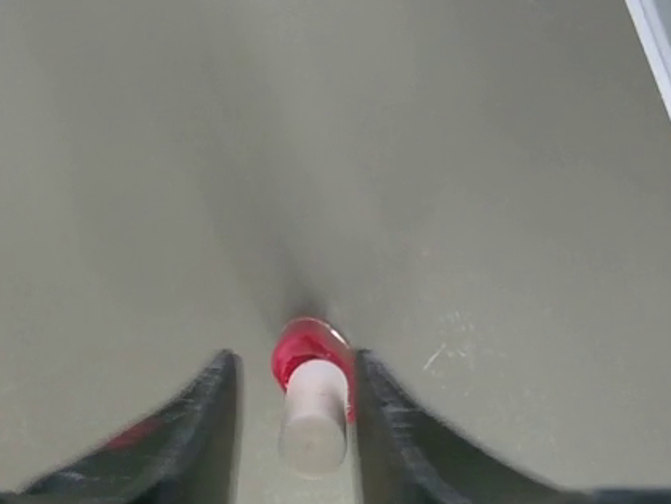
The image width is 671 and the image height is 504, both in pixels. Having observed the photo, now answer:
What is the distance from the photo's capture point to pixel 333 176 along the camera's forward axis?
0.213 meters

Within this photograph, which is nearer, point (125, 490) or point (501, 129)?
point (125, 490)

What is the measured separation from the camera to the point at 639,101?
0.695ft

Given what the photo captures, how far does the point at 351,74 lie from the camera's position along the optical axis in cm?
21.1

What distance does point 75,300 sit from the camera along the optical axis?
215mm

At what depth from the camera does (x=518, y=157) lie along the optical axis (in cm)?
21.3

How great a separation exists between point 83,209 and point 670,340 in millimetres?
207

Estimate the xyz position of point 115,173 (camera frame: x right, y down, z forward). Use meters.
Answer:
(-0.075, -0.027, 0.212)

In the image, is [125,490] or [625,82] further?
[625,82]

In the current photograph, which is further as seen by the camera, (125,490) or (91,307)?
(91,307)

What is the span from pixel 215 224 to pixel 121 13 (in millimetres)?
77

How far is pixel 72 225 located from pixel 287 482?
118 mm

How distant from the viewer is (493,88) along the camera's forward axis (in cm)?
21.1

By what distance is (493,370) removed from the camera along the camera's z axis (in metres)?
0.217

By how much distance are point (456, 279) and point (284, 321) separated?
0.199 ft

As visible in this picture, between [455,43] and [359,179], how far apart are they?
5.4 cm

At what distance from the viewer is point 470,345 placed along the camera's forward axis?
0.216 meters

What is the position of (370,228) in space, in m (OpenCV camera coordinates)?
(0.012, -0.008, 0.214)

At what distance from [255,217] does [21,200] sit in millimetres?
82

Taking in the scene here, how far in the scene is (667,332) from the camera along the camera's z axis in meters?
0.217

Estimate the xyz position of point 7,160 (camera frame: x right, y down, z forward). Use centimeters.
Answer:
(-11.3, -3.2, 21.2)
